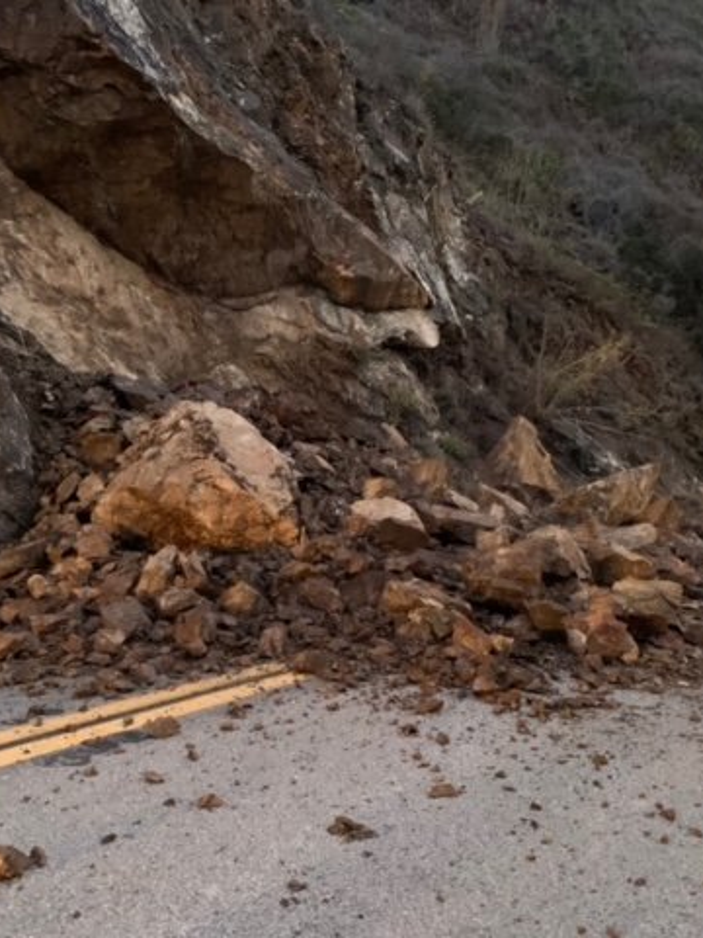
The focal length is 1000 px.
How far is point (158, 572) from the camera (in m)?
6.242
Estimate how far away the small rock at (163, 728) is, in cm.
435.5
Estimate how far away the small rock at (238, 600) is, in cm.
615.2
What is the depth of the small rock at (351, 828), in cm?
345.9
